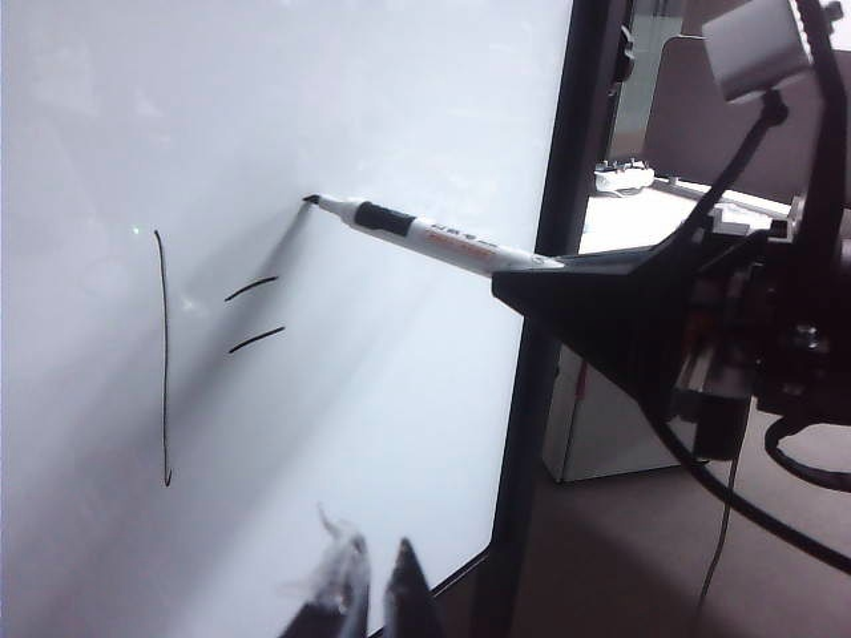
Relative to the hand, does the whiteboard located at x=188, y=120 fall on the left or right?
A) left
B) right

A)

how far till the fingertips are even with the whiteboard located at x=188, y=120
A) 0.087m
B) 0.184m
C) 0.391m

B)

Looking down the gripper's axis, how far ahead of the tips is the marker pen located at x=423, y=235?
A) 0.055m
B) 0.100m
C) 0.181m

C)

